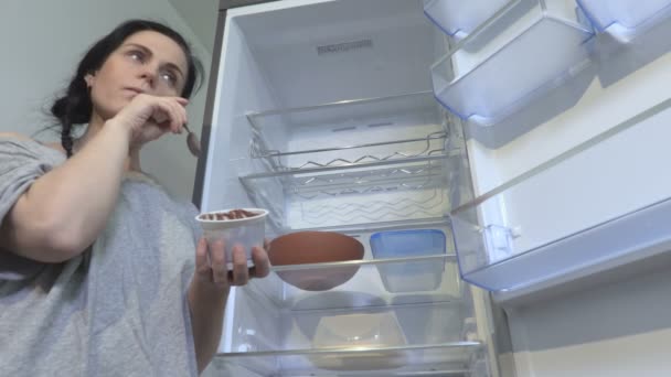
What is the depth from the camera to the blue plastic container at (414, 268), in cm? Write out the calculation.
Edge pixels: (371, 251), (445, 251)
Physical size across the view ≈ 15.5 cm
Apparent size = 445 - 371 = 74 px
Focal length ≈ 470 px
Depth = focal length · physical size / apparent size = 470 · 15.5 / 74 = 98.4 cm
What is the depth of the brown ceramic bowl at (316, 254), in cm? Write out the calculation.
Edge pixels: (268, 256), (364, 256)
Physical size across the view ≈ 19.3 cm
Apparent size = 364 - 268 = 96 px
Depth = focal length · physical size / apparent size = 470 · 19.3 / 96 = 94.5 cm
